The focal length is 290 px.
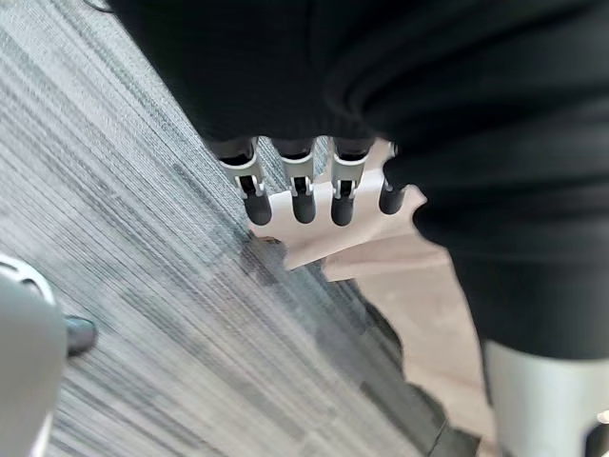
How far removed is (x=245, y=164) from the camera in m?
0.124

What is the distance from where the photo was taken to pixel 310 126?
0.260ft

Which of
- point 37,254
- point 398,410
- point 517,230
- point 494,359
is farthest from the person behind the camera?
point 398,410

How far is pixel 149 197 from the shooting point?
49.3 centimetres

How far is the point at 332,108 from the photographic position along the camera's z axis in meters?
0.072

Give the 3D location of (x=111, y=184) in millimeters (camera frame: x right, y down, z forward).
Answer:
(-323, -85, 465)

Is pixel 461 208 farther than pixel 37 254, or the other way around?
pixel 37 254

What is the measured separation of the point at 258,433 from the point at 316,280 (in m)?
0.357

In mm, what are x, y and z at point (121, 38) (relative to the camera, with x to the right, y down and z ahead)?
(-306, -318, 460)

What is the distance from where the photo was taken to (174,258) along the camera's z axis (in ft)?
1.712

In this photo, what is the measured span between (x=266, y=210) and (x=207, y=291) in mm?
450

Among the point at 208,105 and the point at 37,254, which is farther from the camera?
the point at 37,254

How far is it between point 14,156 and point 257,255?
1.307 feet

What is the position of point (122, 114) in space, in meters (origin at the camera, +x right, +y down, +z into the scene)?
(-0.307, -0.198, 0.467)

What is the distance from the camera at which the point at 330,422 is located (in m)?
0.737

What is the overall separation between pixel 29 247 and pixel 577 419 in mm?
587

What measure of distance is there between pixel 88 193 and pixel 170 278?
0.604 feet

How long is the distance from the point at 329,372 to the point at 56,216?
2.098ft

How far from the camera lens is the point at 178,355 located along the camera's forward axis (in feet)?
1.775

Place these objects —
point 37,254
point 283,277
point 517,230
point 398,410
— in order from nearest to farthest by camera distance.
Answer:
point 517,230, point 37,254, point 283,277, point 398,410

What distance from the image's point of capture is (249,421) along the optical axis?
24.64 inches

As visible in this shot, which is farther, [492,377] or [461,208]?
[492,377]

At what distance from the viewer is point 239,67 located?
0.209ft
